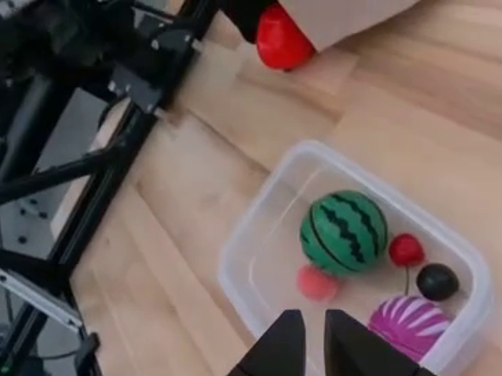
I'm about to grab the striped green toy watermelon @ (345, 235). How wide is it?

5.8 centimetres

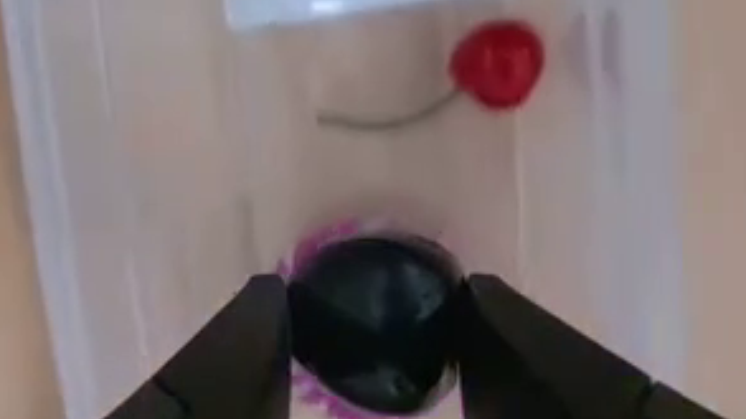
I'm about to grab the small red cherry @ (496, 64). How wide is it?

2.1 centimetres

